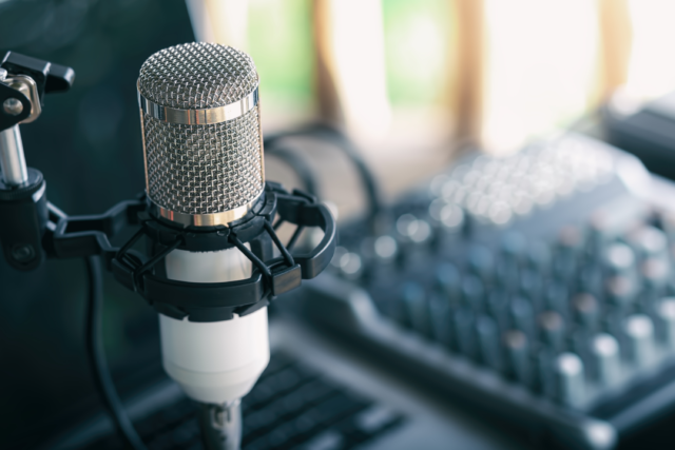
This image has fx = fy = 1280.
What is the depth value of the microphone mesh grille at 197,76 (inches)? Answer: 19.9 in
